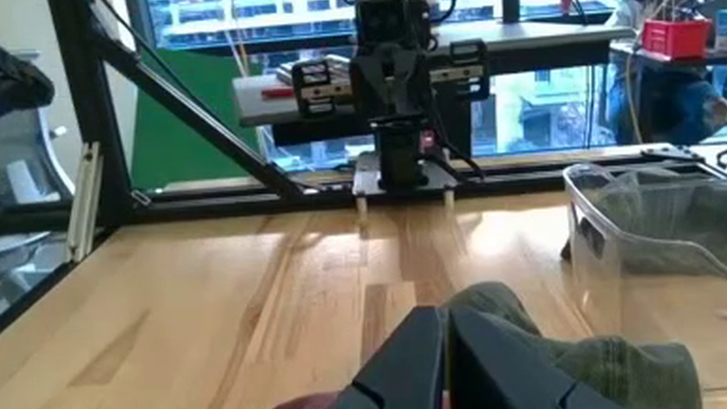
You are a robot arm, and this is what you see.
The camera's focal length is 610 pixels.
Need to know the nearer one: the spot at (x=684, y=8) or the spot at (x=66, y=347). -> spot at (x=66, y=347)
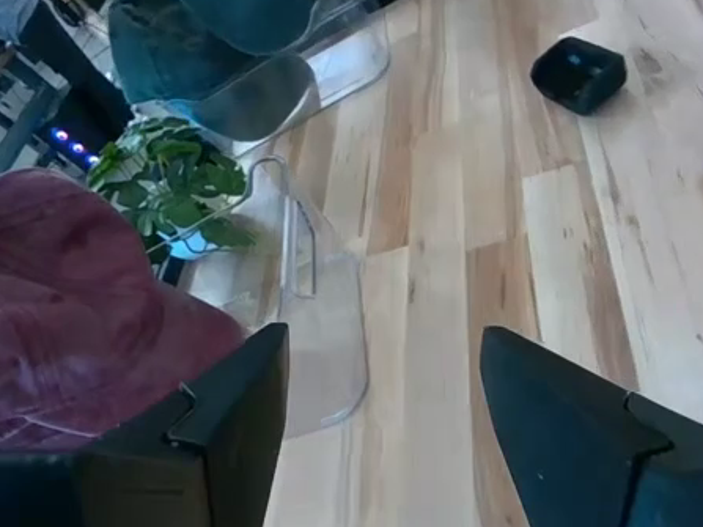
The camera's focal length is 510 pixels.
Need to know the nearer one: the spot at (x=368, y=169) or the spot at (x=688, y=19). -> spot at (x=688, y=19)
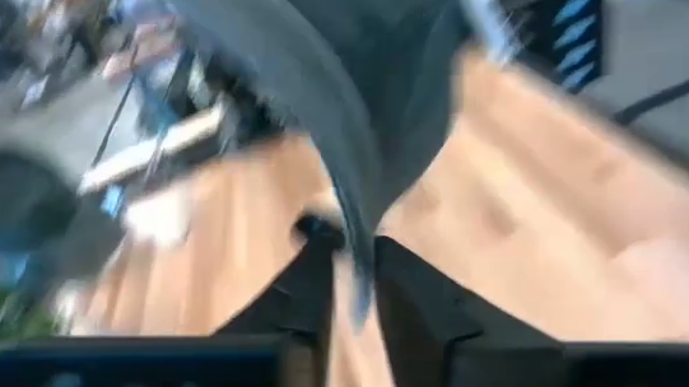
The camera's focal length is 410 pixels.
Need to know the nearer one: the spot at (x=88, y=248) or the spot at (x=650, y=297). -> spot at (x=650, y=297)
